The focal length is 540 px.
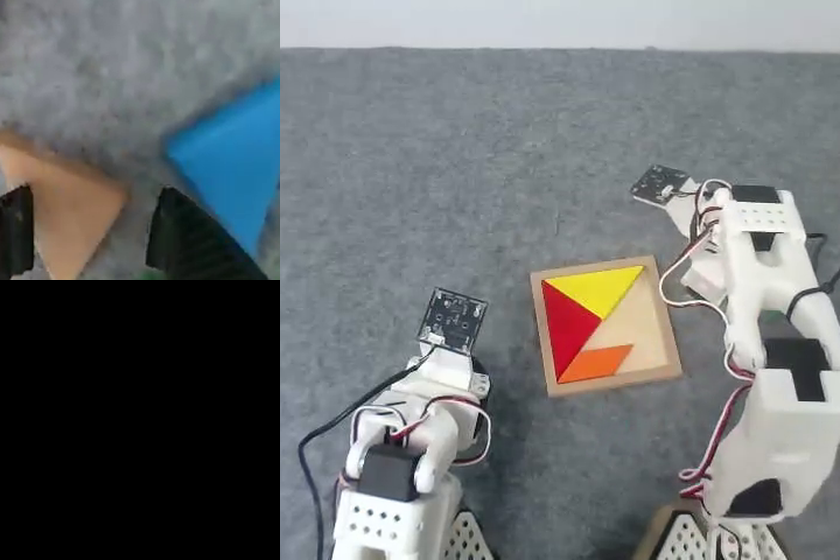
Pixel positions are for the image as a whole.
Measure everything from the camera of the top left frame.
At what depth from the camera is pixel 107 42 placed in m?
0.114

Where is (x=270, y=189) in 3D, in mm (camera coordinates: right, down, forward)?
(28, 11, 128)

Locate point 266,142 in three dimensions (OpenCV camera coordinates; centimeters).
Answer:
(2.7, 0.1, 12.2)

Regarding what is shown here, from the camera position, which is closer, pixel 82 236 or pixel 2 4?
pixel 2 4

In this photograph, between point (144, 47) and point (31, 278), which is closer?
point (144, 47)

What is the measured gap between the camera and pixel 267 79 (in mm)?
123

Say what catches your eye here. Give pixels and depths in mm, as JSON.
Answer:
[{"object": "tan triangle", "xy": [65, 212], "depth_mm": 126}]

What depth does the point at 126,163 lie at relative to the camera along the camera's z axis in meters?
0.129

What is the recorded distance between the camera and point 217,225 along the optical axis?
0.115 meters

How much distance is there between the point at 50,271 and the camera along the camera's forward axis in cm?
13.3

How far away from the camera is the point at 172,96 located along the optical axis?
122 millimetres

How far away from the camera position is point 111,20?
0.112 metres

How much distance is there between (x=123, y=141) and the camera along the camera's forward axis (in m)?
0.126

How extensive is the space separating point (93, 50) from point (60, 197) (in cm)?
3.5

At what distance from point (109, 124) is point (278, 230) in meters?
0.052

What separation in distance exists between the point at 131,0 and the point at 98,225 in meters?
0.052
